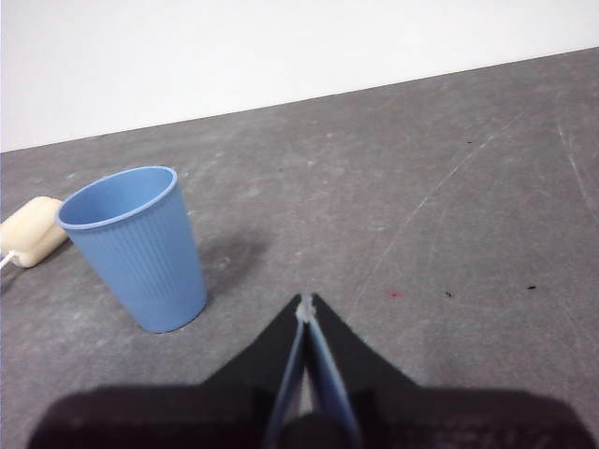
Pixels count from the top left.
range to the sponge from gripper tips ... 418 mm
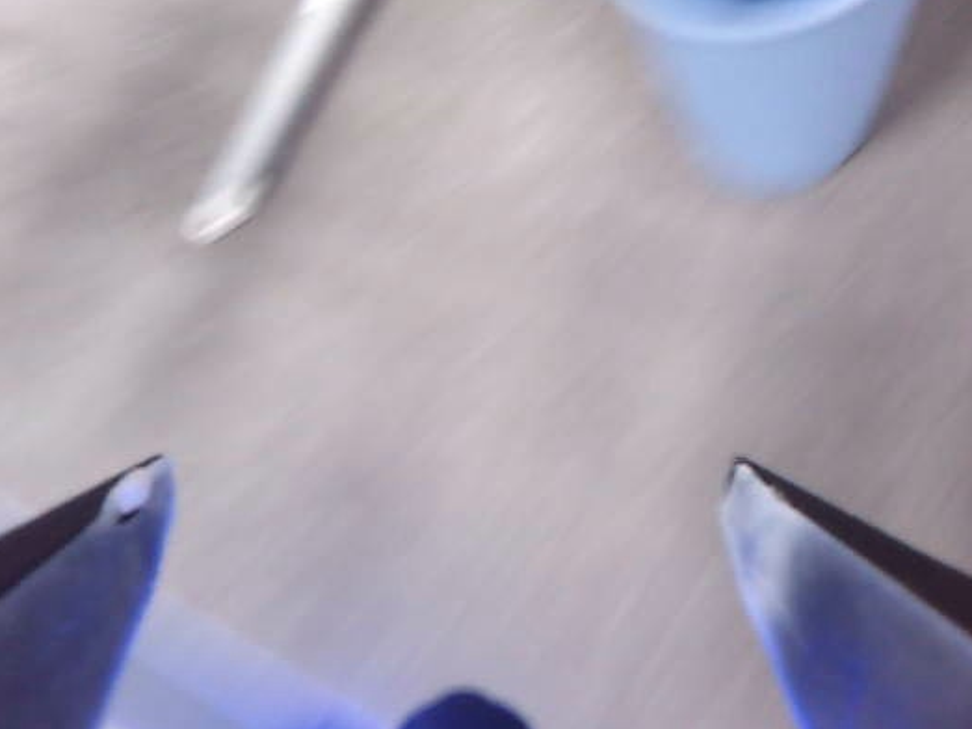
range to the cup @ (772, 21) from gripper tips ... 136 mm
